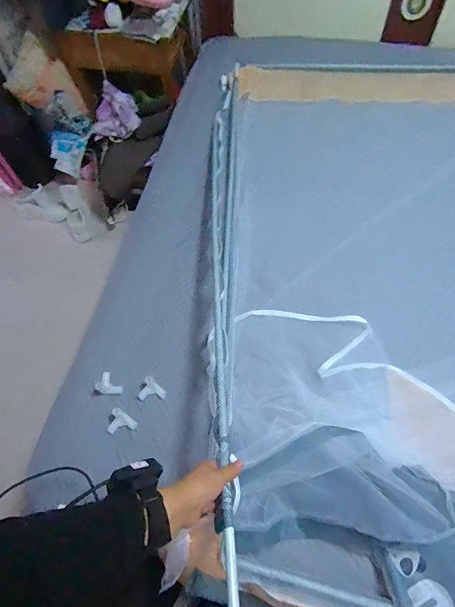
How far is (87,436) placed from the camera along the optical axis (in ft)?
2.61

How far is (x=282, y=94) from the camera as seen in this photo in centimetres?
139.1

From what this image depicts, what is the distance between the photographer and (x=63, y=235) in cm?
173.8

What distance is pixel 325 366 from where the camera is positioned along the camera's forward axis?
0.84 metres

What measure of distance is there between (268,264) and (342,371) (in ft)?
1.24

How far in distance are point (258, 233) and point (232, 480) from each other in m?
0.75

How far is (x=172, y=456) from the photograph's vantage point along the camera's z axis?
774 millimetres

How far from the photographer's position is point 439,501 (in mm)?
608

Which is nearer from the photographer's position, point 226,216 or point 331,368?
point 331,368

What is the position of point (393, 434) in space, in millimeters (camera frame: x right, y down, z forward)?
(366, 289, 750)

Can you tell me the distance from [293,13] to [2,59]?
1330 millimetres

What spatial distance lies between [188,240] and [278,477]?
68.9 cm

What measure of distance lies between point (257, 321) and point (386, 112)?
1167 mm

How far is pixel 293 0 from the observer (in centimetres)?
156.1

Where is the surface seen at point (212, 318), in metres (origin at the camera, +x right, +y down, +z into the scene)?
(-0.042, 0.042, 0.925)

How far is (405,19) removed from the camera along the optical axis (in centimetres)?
149.3

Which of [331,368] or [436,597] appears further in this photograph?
[331,368]

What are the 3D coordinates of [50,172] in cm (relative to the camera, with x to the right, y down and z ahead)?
(-97.9, -72.6, 189.2)

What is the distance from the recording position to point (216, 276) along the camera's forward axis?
987 mm

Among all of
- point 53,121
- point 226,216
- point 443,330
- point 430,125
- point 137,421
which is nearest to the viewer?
point 137,421

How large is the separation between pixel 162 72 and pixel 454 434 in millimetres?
1745

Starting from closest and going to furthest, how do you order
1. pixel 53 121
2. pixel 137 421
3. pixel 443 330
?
pixel 137 421 < pixel 443 330 < pixel 53 121

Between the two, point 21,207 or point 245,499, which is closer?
point 245,499
